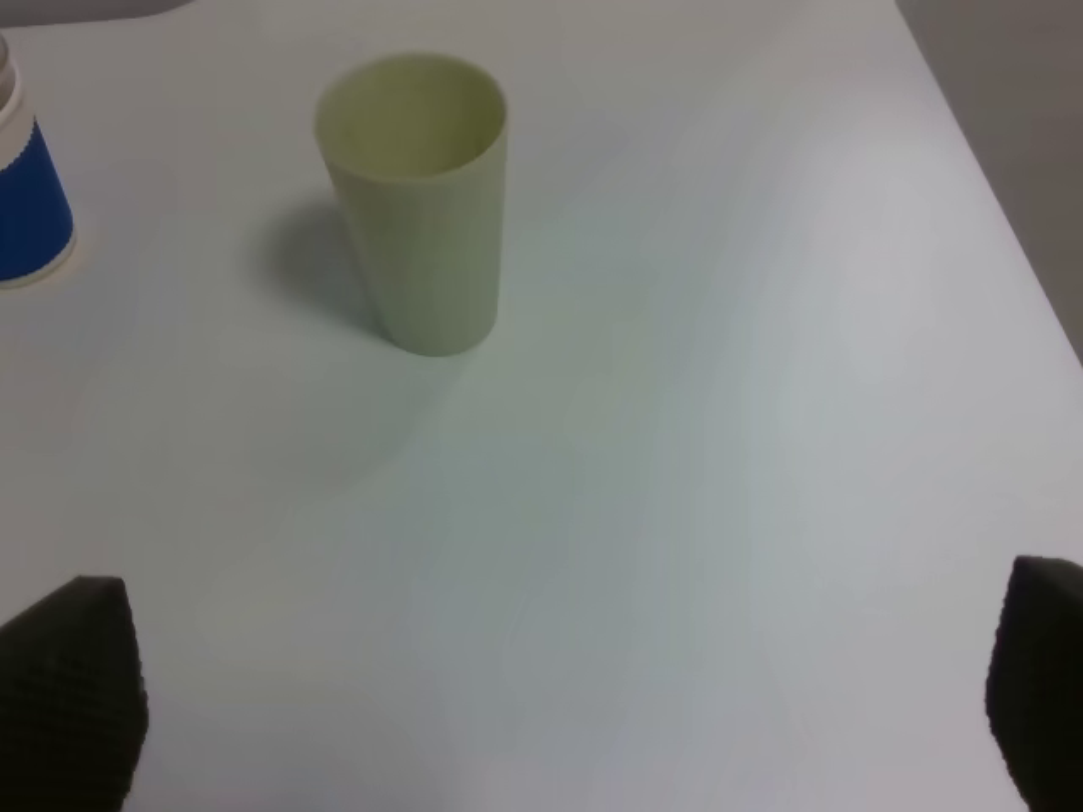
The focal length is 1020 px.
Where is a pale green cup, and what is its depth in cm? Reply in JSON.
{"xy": [412, 127], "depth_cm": 41.2}
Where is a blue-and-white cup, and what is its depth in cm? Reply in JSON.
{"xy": [36, 212], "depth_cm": 45.0}
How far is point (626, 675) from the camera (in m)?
0.35
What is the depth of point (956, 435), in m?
0.41
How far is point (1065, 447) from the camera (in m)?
0.41
